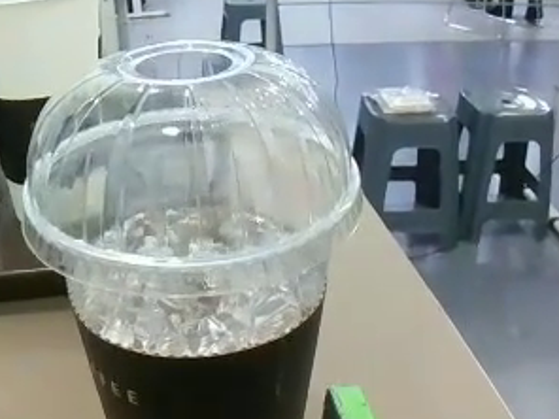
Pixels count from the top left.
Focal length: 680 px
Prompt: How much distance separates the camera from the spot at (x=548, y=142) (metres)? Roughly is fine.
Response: 2.1 m.

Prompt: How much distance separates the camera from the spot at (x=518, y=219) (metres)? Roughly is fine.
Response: 2.2 m.

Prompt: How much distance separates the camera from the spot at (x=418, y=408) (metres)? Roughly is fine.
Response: 0.3 m.

